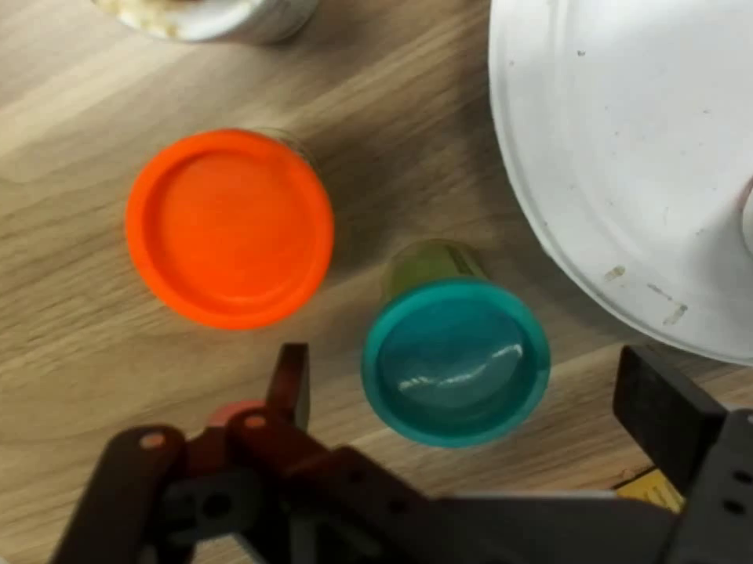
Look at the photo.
The span of the green-lidded tub at 456,361 from edge to edge is 0.050 meters.
The orange-lidded tub at 230,229 and the green-lidded tub at 456,361 are 0.071 meters apart.
The real-world width of the orange-lidded tub at 230,229 is close to 0.051 meters.
